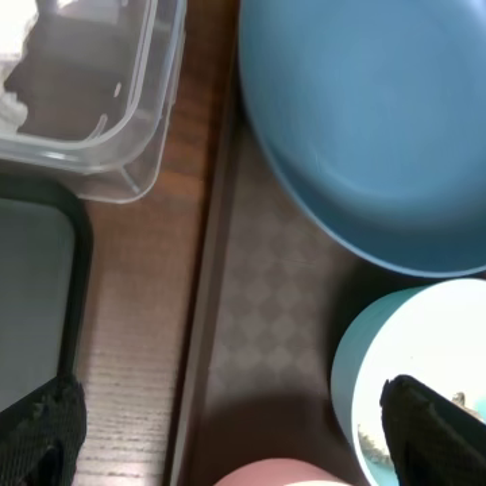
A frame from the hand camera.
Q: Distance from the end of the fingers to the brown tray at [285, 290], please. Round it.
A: Roughly 0.15 meters
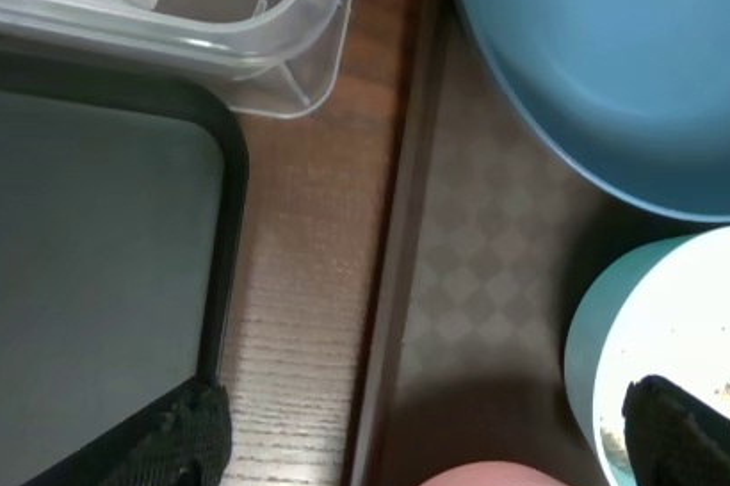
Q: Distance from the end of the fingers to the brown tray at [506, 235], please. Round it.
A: Roughly 0.14 meters
